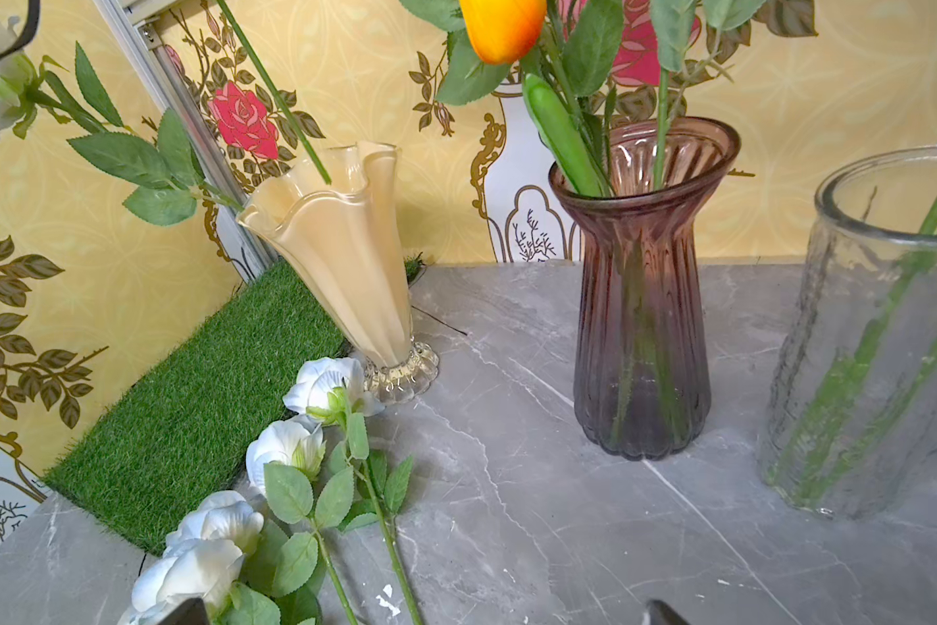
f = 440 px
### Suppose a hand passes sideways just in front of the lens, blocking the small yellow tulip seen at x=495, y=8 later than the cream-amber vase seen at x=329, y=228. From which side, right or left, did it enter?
left

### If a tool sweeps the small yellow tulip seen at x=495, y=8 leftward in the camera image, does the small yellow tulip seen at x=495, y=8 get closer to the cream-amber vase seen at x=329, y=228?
yes

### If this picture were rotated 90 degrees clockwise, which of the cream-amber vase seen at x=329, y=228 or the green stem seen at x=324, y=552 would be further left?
the green stem

